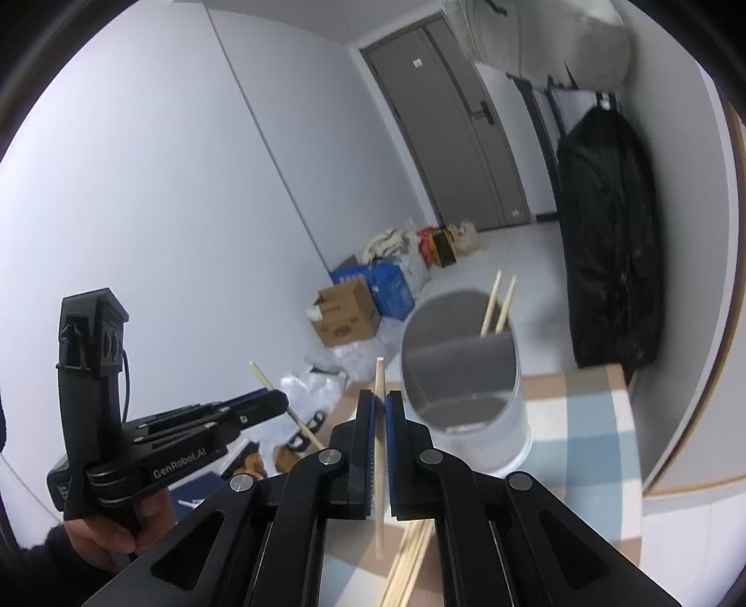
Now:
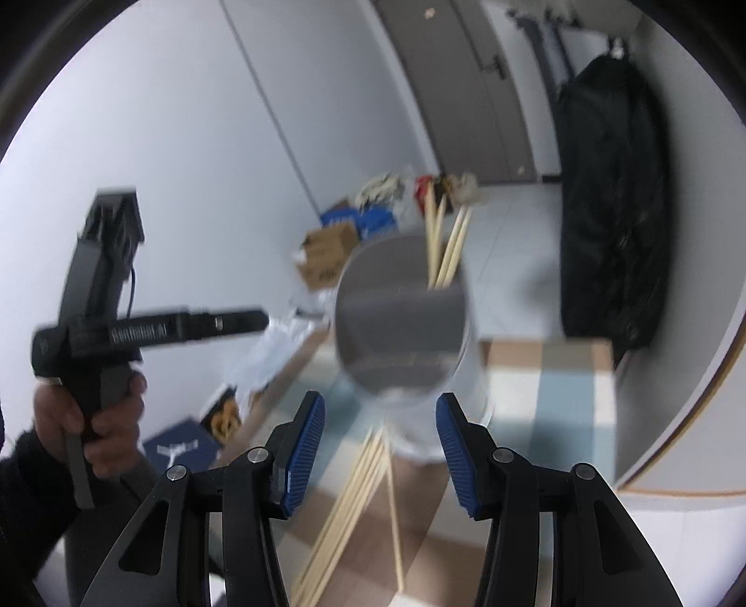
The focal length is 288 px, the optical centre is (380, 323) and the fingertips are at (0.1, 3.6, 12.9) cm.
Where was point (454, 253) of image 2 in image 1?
[505, 307]
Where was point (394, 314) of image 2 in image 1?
[451, 363]
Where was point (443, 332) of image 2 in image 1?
[497, 372]
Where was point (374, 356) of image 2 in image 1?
[437, 399]
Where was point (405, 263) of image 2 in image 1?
[457, 316]
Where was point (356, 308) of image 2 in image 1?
[418, 360]
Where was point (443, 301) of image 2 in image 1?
[496, 346]
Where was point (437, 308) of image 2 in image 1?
[491, 353]
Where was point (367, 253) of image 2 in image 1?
[422, 311]
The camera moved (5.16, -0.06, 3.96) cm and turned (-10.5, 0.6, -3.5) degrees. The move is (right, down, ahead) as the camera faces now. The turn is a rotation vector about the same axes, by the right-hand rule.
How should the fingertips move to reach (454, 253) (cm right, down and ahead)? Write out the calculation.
Match in image 1: (505, 307)
Lens distortion: too large to triangulate
Depth: about 19.3 cm
Right of the camera: about 5.2 cm
Down from the camera: about -4.9 cm
From the fingertips = (right, down, depth) - fingertips = (5.2, -4.9, 19.3) - (0.1, 3.6, 12.9) = (5.1, -8.5, 6.4) cm
Between the fingers? no
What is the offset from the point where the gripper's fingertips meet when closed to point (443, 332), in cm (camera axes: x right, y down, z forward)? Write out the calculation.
Match in image 1: (497, 372)
Lens distortion: too large to triangulate
Depth: about 22.0 cm
Right of the camera = (x - centre x) * depth / focal length = (443 - 380) * 22.0 / 288 = 4.8 cm
Down from the camera = (y - centre y) * depth / focal length = (332 - 323) * 22.0 / 288 = 0.7 cm
From the fingertips = (right, down, depth) - fingertips = (4.8, 0.7, 22.0) - (0.1, 3.6, 12.9) = (4.7, -2.9, 9.1) cm
Between the fingers? no
